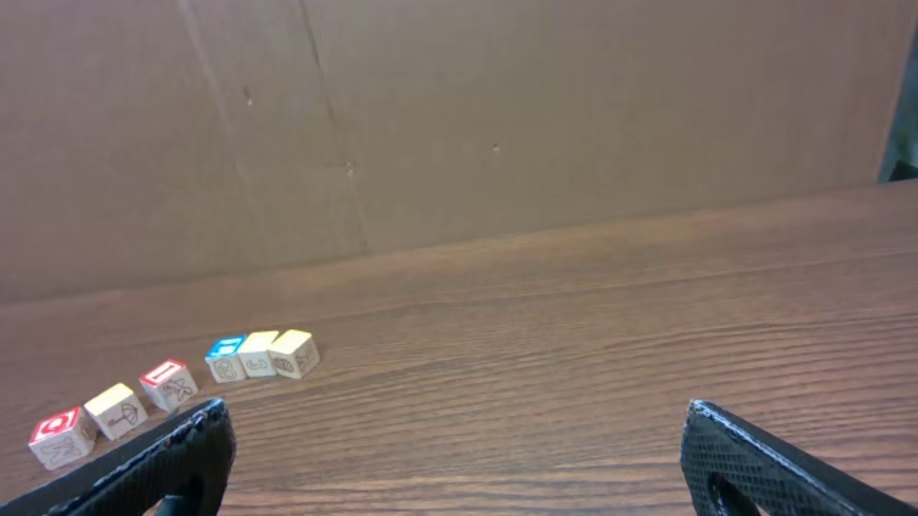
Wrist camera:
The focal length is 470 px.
The side offset from the fingertips to the red-faced cube at (62,442) works out to 12 inches left.
For the fingertips to be even with the red-faced cube at (62,442), the arm must advance 8 inches.
In tool coordinates, the vertical delta from the gripper's pointing axis to the red-faced cube at (62,442) is 9 inches down.
